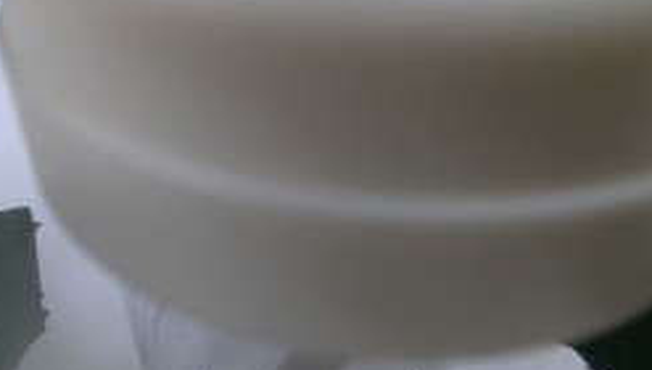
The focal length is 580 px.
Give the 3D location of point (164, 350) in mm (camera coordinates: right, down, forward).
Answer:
(-42, 43, 144)

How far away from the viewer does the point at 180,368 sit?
14.0 centimetres

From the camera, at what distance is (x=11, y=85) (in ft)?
0.77

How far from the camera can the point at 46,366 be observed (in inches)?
5.37

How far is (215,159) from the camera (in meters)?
0.23

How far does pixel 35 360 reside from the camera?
0.450 ft

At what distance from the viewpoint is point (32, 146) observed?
208mm

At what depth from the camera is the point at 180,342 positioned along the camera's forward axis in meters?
0.15

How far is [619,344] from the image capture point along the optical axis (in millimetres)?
81

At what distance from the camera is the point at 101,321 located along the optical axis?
14.9 centimetres
